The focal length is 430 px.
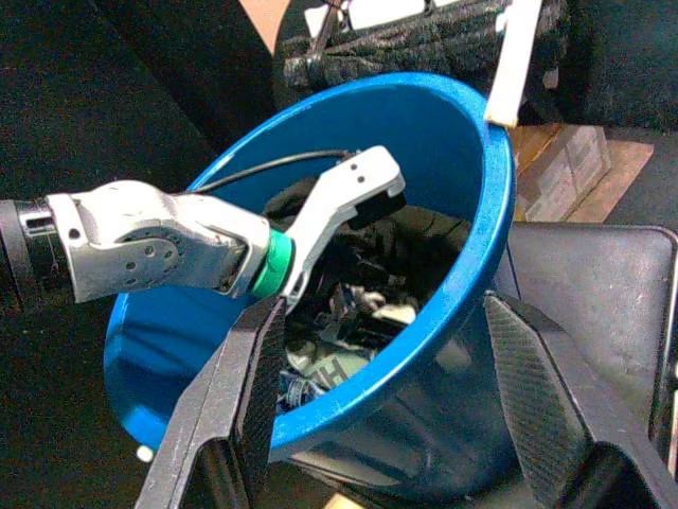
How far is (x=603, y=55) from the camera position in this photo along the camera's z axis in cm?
32.1

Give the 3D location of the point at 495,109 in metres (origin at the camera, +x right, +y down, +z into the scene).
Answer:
(0.085, -0.077, 0.229)

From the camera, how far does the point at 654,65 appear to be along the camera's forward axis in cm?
30.5

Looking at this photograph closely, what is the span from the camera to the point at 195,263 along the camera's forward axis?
0.804 feet

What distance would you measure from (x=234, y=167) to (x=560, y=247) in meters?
0.38

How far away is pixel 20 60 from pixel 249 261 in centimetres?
32.1

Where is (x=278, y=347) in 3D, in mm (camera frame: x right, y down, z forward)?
(-14, 22, 98)

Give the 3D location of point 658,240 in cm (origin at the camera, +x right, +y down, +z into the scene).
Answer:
(32.6, -1.1, 42.9)

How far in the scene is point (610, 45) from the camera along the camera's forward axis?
314 millimetres

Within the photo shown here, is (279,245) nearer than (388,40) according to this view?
Yes

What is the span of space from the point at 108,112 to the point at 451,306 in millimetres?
426

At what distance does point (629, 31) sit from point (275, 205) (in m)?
0.29

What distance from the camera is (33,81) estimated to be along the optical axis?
15.44 inches

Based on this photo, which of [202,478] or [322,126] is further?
[322,126]

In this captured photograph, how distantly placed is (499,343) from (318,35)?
400 millimetres

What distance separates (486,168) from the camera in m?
0.21

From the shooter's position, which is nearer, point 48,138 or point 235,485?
point 235,485

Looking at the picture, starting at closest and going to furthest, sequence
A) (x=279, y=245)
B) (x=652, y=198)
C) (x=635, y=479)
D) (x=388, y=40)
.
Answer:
(x=635, y=479)
(x=279, y=245)
(x=388, y=40)
(x=652, y=198)

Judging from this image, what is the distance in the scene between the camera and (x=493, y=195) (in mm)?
191

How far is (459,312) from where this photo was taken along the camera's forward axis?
0.16 metres

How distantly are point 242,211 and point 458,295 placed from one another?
0.520ft

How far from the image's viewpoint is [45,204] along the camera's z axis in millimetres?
203

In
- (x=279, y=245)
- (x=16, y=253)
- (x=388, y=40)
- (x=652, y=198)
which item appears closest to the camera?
(x=16, y=253)
